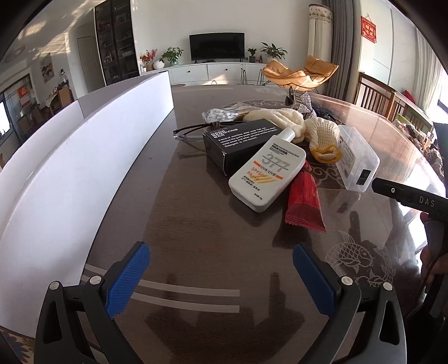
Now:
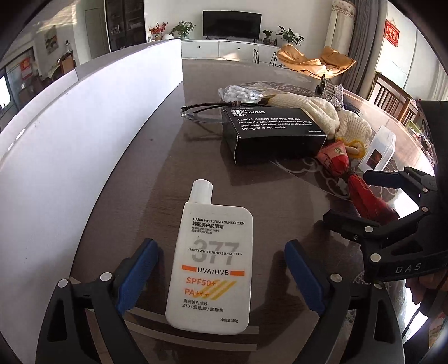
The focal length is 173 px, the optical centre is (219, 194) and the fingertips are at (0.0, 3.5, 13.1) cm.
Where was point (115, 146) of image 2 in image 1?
[120, 165]
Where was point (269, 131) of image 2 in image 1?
[245, 143]
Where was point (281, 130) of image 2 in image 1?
[254, 140]
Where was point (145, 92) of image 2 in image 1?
[142, 120]
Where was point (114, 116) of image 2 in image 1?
[117, 145]
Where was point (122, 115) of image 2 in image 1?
[124, 143]
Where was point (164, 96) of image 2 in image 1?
[159, 122]
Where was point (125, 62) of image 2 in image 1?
[122, 98]
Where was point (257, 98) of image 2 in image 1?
[233, 117]
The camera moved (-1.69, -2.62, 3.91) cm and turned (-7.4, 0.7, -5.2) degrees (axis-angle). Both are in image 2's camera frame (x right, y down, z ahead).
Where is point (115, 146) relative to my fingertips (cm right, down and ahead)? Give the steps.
Match in image 1: (120, 165)
Lens distortion: large, but it has little effect on this depth
Without the rotation = (120, 165) rotated by (7.4, -0.7, 5.2) degrees = (118, 132)
Disparity in y = 132 - 146 = -14 px
Pixels from centre = 132 - 194 = -62 px
Depth = (focal length · move down - pixels from centre · move ahead) / disparity = (173 · (-2.62) - (-62) · 3.91) / (-14) = (-453.26 - (-242.42)) / (-14) = -210.84 / (-14) = 15.1 cm
Right of the camera ≈ -10.9 cm
Down from the camera ≈ -4.9 cm
Offset = (right, down, depth) - fingertips = (-10.9, -4.9, 15.1) - (0.0, 3.5, 13.1) = (-10.9, -8.4, 2.0) cm
Between the fingers? no
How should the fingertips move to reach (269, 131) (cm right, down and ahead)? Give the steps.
Match in image 1: (245, 143)
Lens distortion: too large to triangulate
Depth by eye ≈ 14.0 cm
Right of the camera ≈ 4.3 cm
Down from the camera ≈ -5.5 cm
Offset = (right, down, depth) - fingertips = (4.3, -5.5, 14.0) - (0.0, 3.5, 13.1) = (4.3, -9.0, 0.9) cm
Between the fingers? no
